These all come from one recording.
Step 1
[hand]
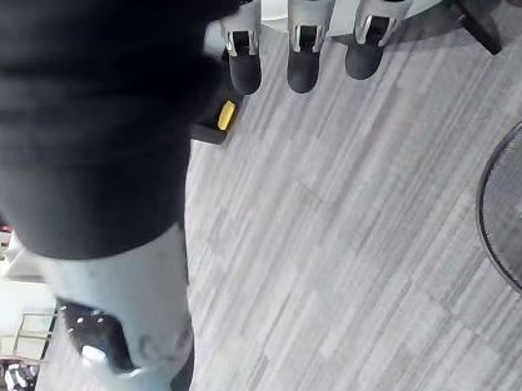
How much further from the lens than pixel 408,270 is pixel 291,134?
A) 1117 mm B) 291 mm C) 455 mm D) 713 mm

C

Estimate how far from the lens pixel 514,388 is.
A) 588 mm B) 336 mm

A

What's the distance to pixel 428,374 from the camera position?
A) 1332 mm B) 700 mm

B

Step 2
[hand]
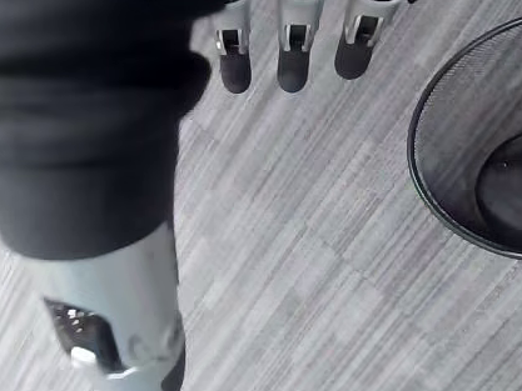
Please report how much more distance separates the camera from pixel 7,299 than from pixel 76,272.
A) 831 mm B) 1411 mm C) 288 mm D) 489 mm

B

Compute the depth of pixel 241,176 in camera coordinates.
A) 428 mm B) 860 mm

B

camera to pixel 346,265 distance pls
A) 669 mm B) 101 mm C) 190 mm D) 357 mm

A

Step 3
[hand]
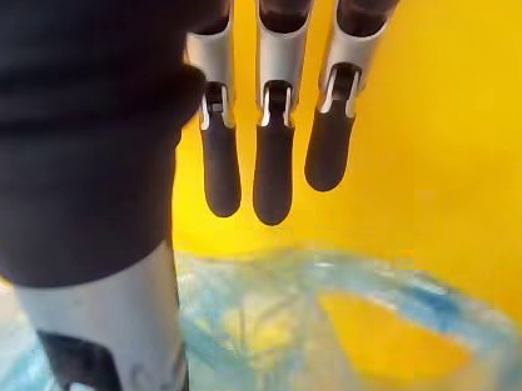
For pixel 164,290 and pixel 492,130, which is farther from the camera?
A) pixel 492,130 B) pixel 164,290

A

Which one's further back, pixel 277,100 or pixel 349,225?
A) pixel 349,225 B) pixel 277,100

A

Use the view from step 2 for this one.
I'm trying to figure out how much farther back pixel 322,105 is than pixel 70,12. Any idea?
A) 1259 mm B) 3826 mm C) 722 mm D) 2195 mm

C

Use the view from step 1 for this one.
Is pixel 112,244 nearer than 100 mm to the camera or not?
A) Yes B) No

A

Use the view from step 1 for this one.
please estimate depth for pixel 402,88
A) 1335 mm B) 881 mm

B

